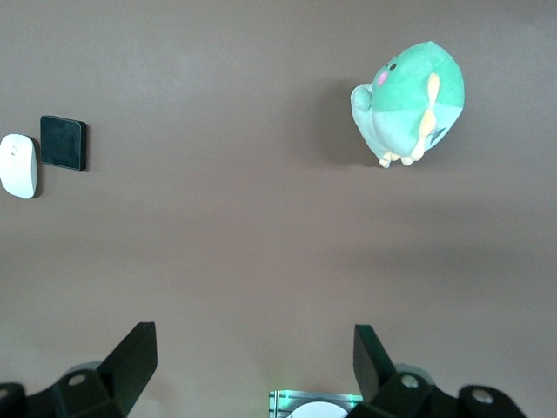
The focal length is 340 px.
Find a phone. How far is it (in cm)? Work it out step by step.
Pixel: (63, 141)
Edges: (63, 117), (63, 167)
Size in the image = 167 - 117 = 50 px
Actual size ≈ 8.5 cm
Distance = focal length * actual size / size in the image = 340 * 8.5 / 50 = 57.8 cm
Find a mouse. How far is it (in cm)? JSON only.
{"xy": [18, 166], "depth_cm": 57.4}
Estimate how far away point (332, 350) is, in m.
0.658
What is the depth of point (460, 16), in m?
0.500
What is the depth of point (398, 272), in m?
0.608
